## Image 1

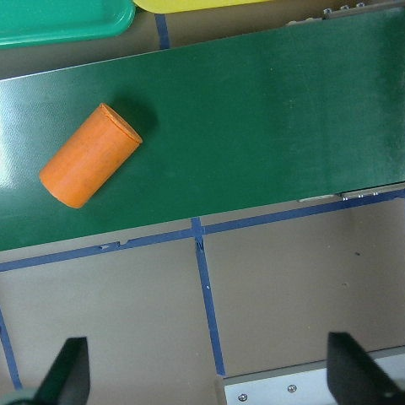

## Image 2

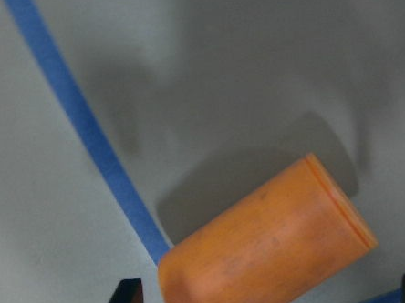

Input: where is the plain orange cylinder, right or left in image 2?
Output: right
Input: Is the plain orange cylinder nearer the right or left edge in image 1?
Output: left
